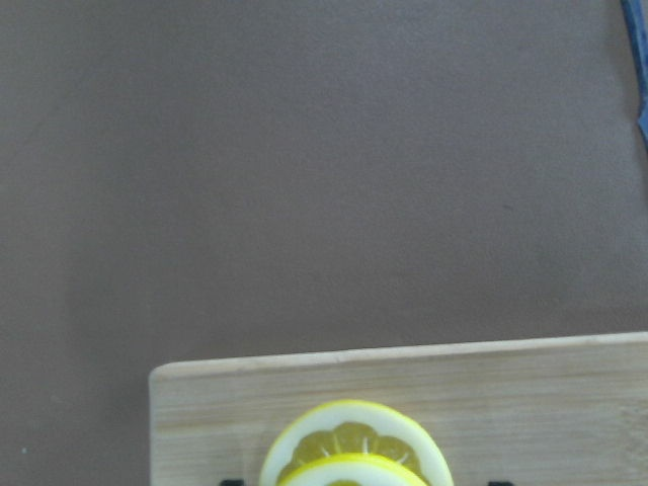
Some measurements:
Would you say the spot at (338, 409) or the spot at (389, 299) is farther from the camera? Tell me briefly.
The spot at (389, 299).
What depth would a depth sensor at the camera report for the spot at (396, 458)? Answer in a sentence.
Its depth is about 14 centimetres.
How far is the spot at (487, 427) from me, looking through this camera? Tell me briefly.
Close to 15 centimetres.
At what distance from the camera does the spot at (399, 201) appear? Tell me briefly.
Depth: 18 centimetres.
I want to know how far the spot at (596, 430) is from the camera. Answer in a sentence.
The spot at (596, 430) sits about 15 centimetres away.
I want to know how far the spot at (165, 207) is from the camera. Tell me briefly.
Maybe 18 centimetres.
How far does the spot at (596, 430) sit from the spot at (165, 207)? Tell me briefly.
Just about 17 centimetres.
